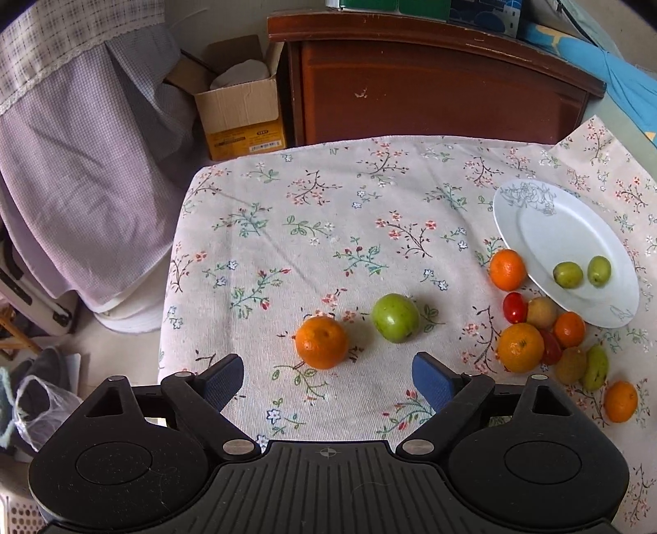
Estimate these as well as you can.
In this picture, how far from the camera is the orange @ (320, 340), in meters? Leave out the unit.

0.178

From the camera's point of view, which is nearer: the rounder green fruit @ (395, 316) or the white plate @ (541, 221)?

rounder green fruit

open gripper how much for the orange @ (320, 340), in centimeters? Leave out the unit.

3.3

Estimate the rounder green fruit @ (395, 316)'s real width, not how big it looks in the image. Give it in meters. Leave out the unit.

0.028

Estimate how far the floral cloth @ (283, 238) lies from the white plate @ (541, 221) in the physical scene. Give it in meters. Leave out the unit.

0.277

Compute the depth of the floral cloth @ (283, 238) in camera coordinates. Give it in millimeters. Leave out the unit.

262

